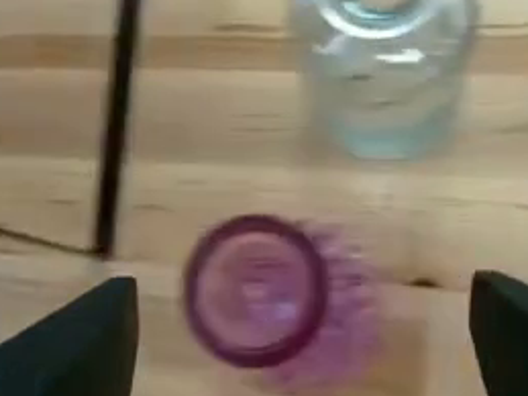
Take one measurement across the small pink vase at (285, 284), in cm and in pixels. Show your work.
Real size: about 3.8 cm
Endpoints: (263, 375), (300, 225)
Apparent size = sqrt((300 - 263)^2 + (375 - 225)^2) = 154 px
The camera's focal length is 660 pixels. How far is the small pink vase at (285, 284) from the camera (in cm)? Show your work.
Distance = focal length * real size / apparent size = 660 * 3.8 / 154 = 16.3 cm
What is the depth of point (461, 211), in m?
0.264
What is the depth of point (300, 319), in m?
0.161
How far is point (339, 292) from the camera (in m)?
0.168
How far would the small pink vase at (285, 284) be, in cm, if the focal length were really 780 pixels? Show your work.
Distance = focal length * real size / apparent size = 780 * 3.8 / 154 = 19.2 cm
